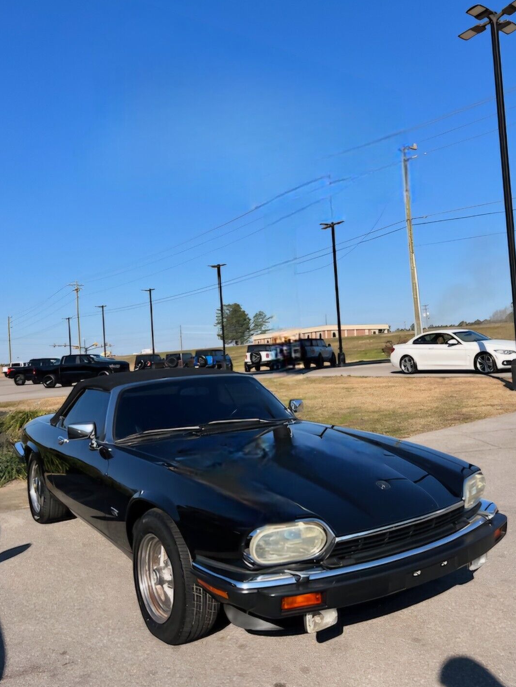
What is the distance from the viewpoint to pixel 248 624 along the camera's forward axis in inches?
110

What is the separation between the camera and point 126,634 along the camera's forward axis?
3.38 m

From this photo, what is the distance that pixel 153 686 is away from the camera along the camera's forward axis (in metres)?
2.82

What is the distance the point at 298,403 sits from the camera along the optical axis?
4.89 meters

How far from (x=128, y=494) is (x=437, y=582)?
1914mm

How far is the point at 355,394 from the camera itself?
1496 centimetres

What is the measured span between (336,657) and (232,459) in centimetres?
113

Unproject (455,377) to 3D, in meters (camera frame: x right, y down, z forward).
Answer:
(5.46, 0.94, 16.96)

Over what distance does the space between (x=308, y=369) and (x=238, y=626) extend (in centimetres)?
2935

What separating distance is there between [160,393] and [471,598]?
240 cm

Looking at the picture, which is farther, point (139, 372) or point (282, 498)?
point (139, 372)

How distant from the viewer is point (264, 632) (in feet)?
10.3

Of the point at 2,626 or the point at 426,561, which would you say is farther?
the point at 2,626

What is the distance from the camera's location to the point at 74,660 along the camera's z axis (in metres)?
3.13

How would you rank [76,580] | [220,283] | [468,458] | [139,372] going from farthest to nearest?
1. [220,283]
2. [468,458]
3. [139,372]
4. [76,580]

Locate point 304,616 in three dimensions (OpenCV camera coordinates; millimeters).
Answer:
(202, 1194, 2708)

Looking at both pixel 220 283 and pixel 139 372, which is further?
pixel 220 283

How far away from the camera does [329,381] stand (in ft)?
65.2

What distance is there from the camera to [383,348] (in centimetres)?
4247

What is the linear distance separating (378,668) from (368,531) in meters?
0.62

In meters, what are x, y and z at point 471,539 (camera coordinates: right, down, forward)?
(1.10, 1.01, 3.16)

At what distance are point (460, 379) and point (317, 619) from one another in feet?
47.0

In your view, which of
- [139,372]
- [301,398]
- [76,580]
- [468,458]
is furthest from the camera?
[301,398]
